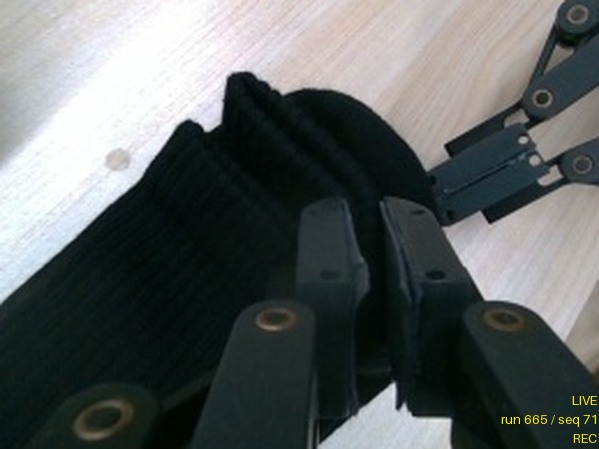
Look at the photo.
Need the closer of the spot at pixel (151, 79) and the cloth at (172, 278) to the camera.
cloth at (172, 278)

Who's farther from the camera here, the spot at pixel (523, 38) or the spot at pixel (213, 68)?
spot at pixel (523, 38)

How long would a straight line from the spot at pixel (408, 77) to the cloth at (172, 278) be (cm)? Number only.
10.6

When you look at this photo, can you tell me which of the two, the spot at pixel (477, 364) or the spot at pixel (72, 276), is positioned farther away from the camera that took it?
spot at pixel (72, 276)

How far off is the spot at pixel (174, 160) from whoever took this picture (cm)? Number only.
12.1

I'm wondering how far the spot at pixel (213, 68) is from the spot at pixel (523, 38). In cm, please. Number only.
12.2

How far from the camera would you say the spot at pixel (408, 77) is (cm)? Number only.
17.1

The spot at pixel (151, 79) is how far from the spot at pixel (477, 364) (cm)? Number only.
11.8

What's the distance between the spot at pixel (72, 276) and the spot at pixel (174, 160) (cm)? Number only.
3.5

